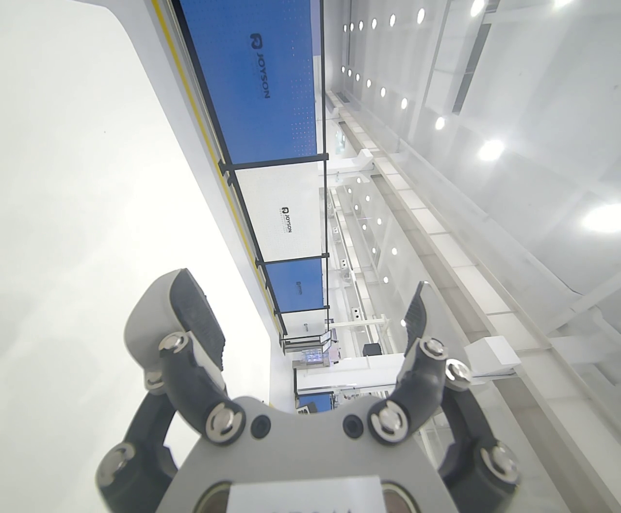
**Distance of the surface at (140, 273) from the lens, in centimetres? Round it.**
27 centimetres

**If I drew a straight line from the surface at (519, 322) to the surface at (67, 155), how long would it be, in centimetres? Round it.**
523 centimetres

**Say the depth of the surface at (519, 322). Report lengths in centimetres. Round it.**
364 centimetres

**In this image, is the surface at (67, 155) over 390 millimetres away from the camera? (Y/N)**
N

